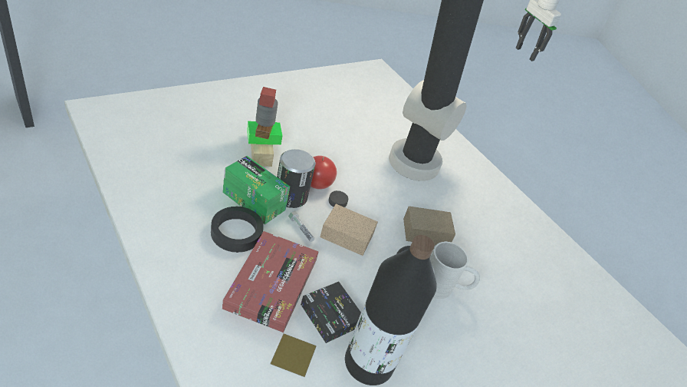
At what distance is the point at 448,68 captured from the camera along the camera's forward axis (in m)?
1.111

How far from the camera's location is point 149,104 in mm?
1324

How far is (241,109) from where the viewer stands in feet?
4.551

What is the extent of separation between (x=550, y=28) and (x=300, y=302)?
1.043 metres

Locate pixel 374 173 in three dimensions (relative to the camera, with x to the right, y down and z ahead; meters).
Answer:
(0.075, -0.049, 1.311)

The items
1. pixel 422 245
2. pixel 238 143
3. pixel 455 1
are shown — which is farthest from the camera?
pixel 238 143

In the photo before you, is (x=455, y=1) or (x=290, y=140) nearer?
(x=455, y=1)

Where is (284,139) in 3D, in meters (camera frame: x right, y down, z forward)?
(-0.146, -0.133, 1.334)

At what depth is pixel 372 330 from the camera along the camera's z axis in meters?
0.816

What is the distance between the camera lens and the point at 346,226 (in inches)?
43.46

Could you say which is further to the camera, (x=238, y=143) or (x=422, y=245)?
(x=238, y=143)

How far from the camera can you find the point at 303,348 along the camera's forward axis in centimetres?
92.4

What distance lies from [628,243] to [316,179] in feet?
6.107

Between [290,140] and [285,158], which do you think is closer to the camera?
[285,158]

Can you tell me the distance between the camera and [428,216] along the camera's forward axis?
117.3cm

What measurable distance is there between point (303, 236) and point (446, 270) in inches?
11.76

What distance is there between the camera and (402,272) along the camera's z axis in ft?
2.439

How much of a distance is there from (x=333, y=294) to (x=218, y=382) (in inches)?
9.84

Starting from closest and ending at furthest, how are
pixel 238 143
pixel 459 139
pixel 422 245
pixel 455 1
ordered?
pixel 422 245
pixel 455 1
pixel 238 143
pixel 459 139

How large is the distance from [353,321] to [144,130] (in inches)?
26.44

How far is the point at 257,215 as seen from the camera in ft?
3.603

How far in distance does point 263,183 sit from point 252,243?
0.423ft

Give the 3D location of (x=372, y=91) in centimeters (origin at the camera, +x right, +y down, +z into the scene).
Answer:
(8.4, -29.6, 158.0)
